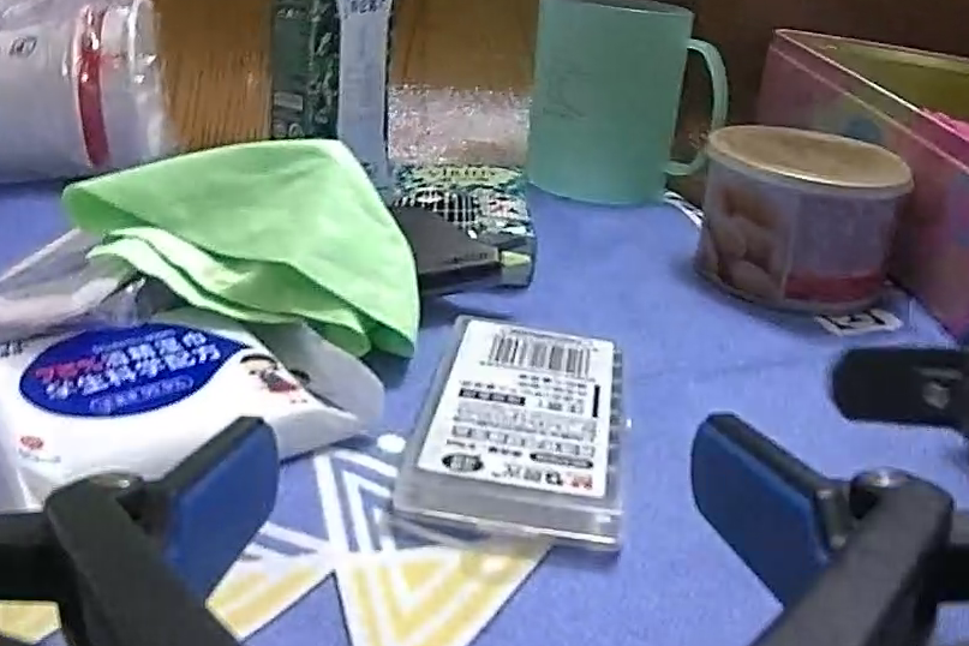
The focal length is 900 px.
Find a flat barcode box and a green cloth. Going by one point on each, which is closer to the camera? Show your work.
Flat barcode box: at (519, 432), depth: about 22.3 cm
Green cloth: at (261, 240), depth: about 26.1 cm
Comparison: 22.3 < 26.1
Closer: flat barcode box
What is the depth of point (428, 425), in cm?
22.4
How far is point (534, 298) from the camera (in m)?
0.321
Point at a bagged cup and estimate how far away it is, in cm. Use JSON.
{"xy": [21, 84], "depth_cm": 35.5}
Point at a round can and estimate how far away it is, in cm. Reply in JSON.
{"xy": [801, 216], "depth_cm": 31.7}
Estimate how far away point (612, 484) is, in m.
0.208
